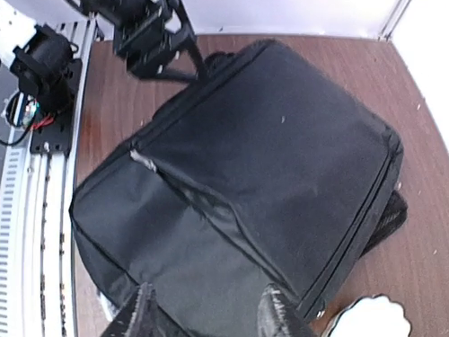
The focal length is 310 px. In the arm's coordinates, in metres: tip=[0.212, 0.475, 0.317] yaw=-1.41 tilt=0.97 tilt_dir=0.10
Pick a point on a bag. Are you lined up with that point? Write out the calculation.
Bag: at (270, 155)
Going straight down, the gripper lands at: (188, 303)
Offset right in the picture ≈ 0.088 m
Offset up in the picture ≈ 0.154 m
Picture right, in the arm's axes = (cos(yaw), sin(yaw)) = (cos(-1.41), sin(-1.41)) = (0.160, -0.987)
Picture up, in the arm's axes = (-sin(yaw), cos(yaw)) = (0.987, 0.160)
Move = offset right * picture right + offset up * picture up = 0.088 * (0.160, -0.987) + 0.154 * (0.987, 0.160) = (0.166, -0.062) m
Goal = tip + move = (0.212, 0.475) + (0.166, -0.062) = (0.378, 0.413) m
Length of the move = sqrt(0.166^2 + (-0.062)^2) = 0.177 m
Lined up (within 0.02 m)? 0.177 >= 0.02, so no
